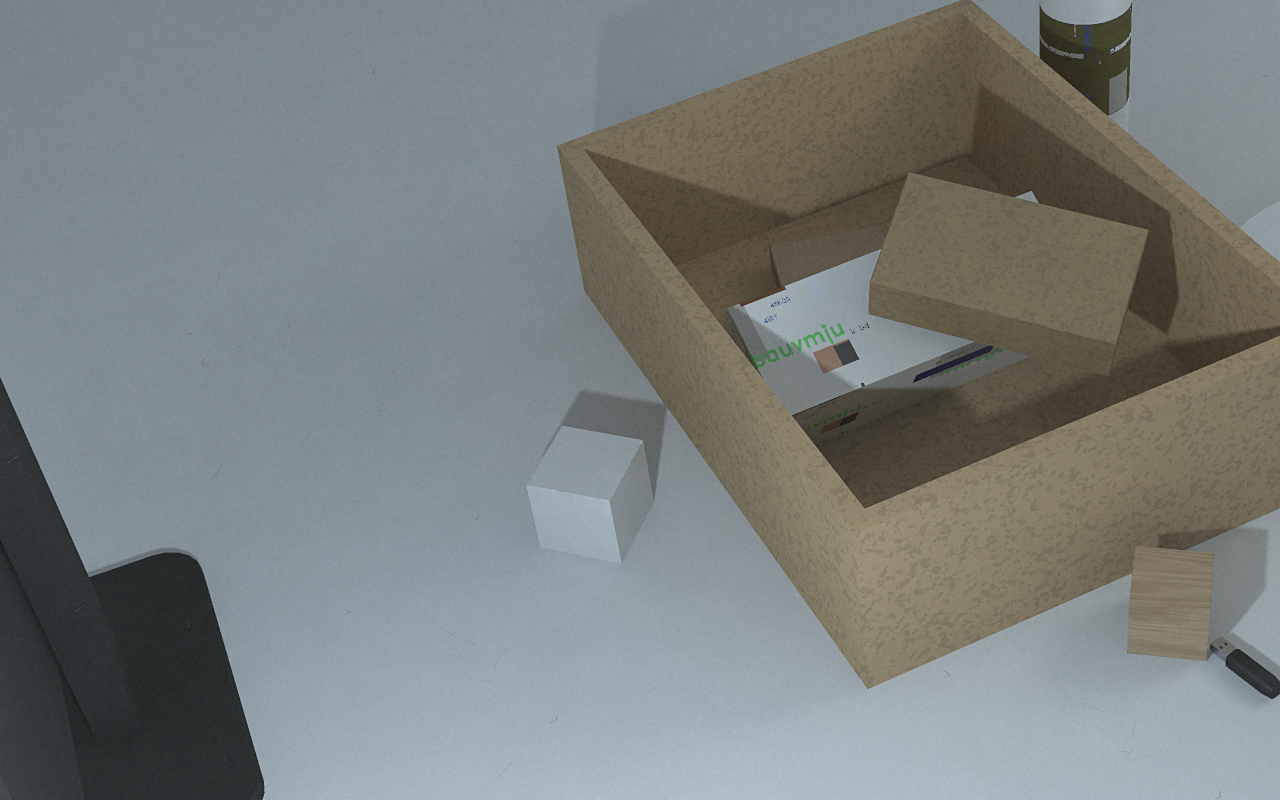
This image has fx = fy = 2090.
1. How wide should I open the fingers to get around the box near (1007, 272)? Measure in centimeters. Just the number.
8.7
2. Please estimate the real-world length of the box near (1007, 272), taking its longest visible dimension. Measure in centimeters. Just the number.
14.2
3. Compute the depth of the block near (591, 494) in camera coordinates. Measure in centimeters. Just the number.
119.0
